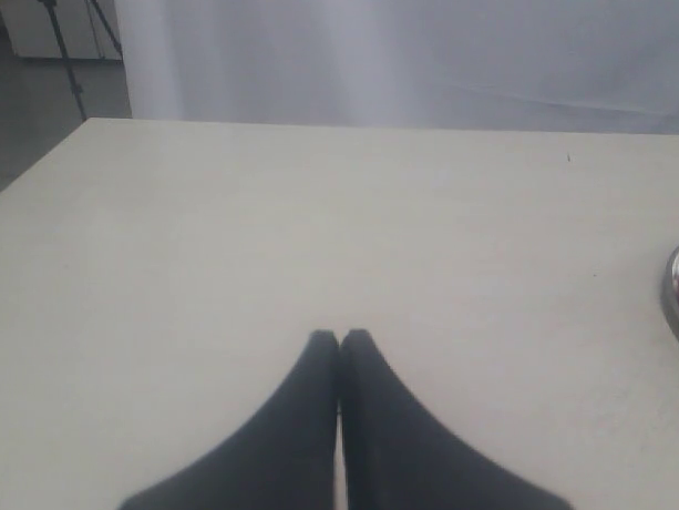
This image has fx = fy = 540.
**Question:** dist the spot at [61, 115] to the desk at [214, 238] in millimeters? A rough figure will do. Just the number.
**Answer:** 2671

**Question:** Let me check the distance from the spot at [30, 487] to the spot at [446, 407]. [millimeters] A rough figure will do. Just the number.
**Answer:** 229

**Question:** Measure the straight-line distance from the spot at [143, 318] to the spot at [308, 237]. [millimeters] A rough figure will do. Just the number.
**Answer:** 150

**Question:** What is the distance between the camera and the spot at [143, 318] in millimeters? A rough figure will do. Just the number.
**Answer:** 392

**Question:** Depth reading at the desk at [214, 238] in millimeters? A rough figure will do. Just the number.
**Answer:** 471

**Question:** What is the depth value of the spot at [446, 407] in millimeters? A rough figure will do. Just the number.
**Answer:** 326

